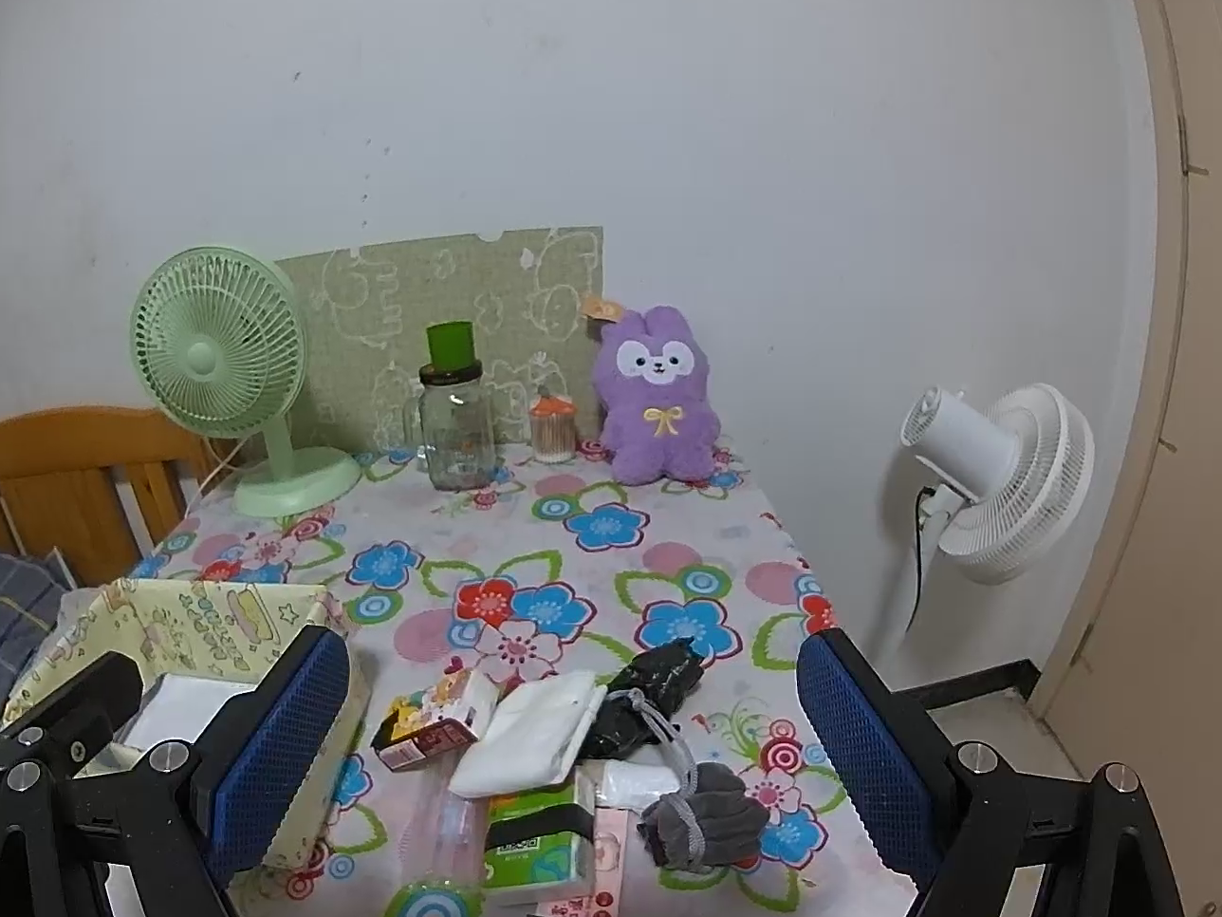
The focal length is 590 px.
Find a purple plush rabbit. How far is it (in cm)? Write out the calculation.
Position in the image: (652, 366)
Edges: (602, 403), (705, 390)
Apparent size = sqrt((705 - 602)**2 + (403 - 390)**2) = 104 px
Actual size ~ 12.1 cm
Distance = focal length * actual size / apparent size = 590 * 12.1 / 104 = 68.6 cm
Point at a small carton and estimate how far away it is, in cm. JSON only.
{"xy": [441, 718], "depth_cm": 29.7}
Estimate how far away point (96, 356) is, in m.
0.71
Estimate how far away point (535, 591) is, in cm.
48.6
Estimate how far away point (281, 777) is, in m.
0.08
